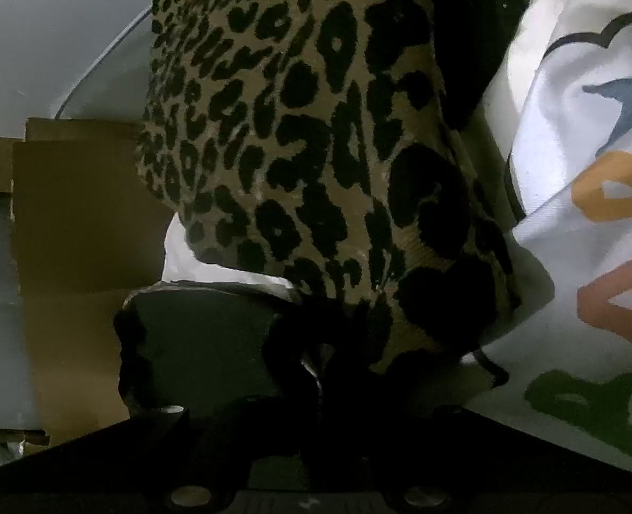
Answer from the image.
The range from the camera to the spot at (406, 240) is 10 cm.
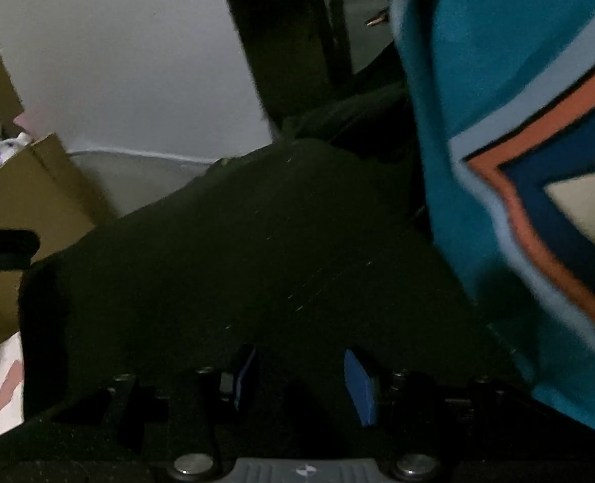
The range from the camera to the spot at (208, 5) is 31 cm.
